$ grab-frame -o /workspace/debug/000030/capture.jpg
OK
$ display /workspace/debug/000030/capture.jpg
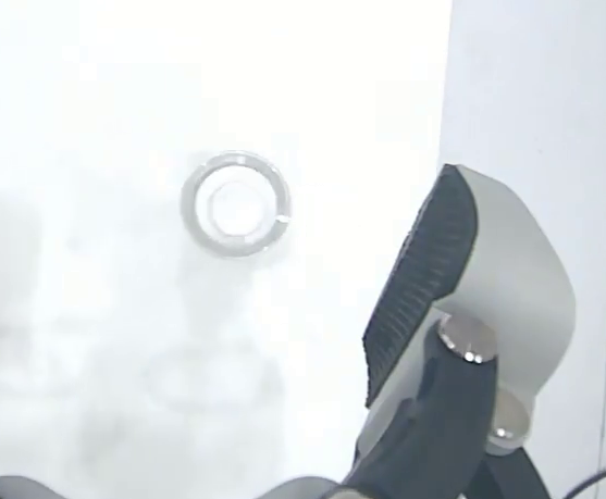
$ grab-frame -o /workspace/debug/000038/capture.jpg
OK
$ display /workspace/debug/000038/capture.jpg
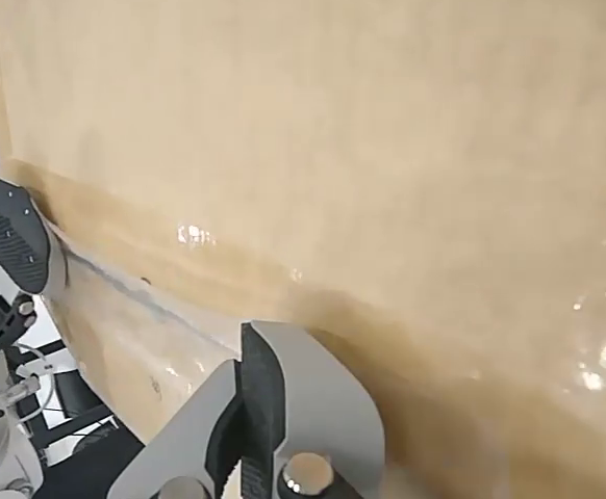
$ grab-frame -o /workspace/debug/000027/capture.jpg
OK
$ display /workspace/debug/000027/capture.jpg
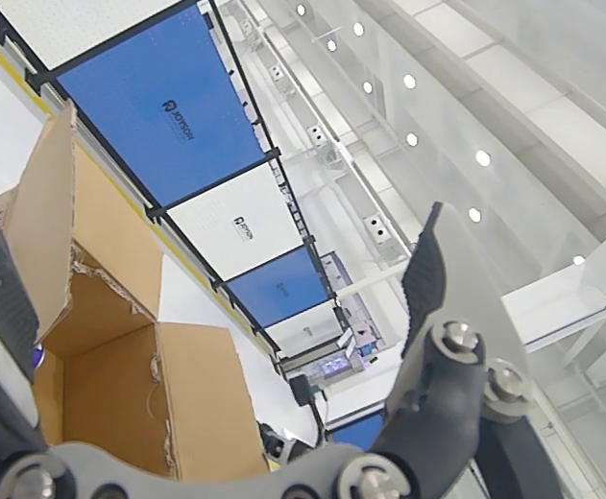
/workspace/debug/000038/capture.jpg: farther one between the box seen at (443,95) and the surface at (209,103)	the surface at (209,103)
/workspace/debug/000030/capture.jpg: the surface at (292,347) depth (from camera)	11.3 inches
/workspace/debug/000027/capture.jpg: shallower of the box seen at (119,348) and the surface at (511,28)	the box seen at (119,348)
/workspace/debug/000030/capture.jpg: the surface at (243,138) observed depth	10.5 inches
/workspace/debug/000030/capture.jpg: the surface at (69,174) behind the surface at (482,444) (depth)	7.1 inches
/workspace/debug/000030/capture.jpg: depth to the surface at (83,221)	10.4 inches
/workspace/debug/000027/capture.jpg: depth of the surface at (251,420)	25.1 inches
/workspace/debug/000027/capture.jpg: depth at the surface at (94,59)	93.5 inches
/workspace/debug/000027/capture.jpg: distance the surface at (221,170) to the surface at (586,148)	170.2 inches
